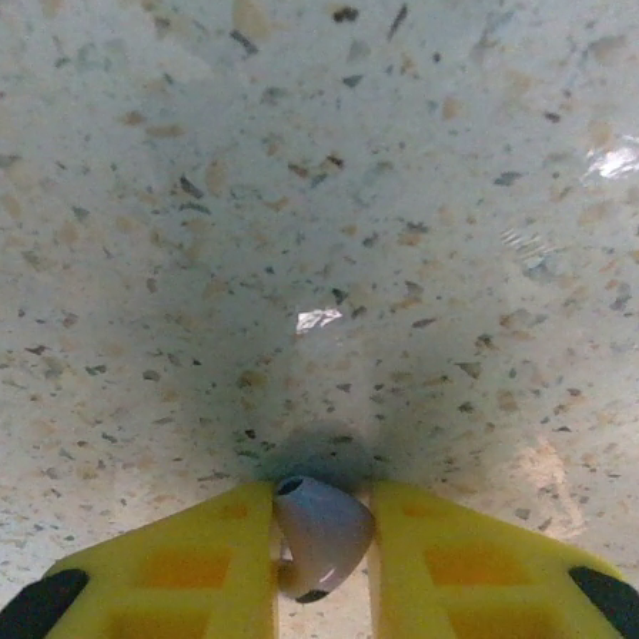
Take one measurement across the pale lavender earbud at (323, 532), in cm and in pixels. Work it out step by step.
Physical span ≈ 1.8 cm
Edge pixels: (323, 481), (323, 596)
Span in pixels = 596 − 481 = 115 px
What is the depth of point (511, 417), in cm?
8.1
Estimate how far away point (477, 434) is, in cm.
8.3
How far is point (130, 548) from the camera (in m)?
0.068
